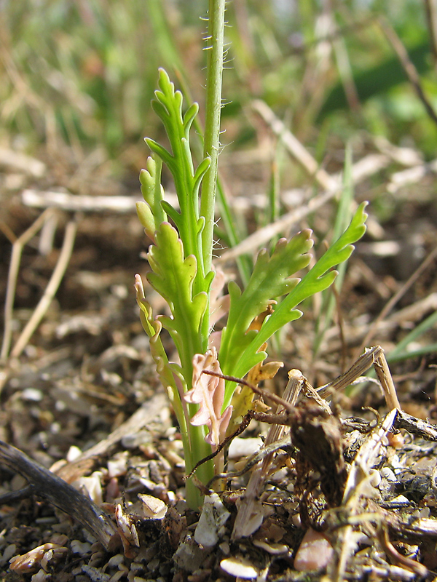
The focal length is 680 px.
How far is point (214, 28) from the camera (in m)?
0.076
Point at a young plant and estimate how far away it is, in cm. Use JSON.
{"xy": [201, 280], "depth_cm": 7.9}
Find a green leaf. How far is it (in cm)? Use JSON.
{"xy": [295, 298], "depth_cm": 7.7}
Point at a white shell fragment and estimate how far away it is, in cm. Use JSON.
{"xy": [34, 557], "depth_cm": 8.4}
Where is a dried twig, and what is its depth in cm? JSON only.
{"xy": [261, 471], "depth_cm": 7.8}
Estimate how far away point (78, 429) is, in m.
0.118
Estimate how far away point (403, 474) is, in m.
0.086
